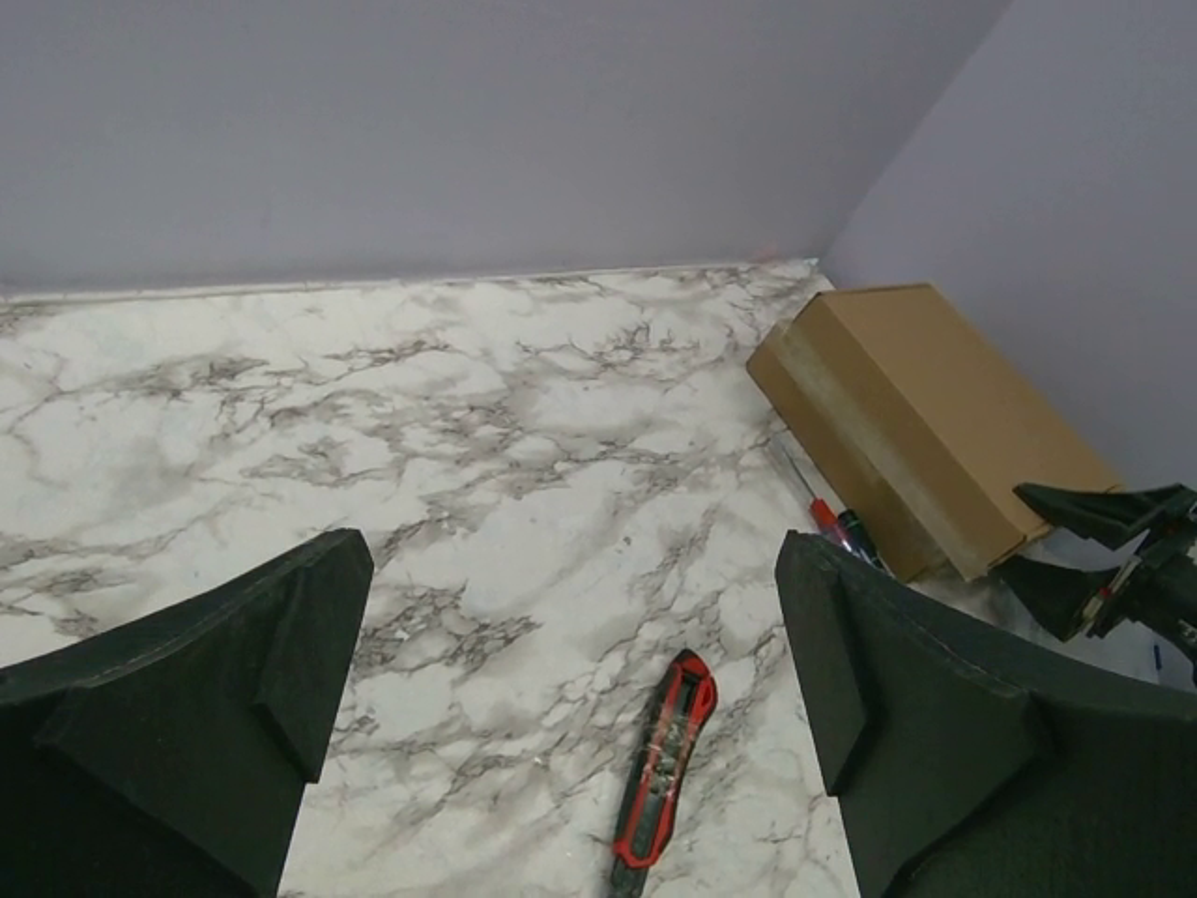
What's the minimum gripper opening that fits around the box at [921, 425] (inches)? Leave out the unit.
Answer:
10.3
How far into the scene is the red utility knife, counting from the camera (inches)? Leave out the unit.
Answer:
18.9
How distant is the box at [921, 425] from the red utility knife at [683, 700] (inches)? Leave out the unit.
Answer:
11.5
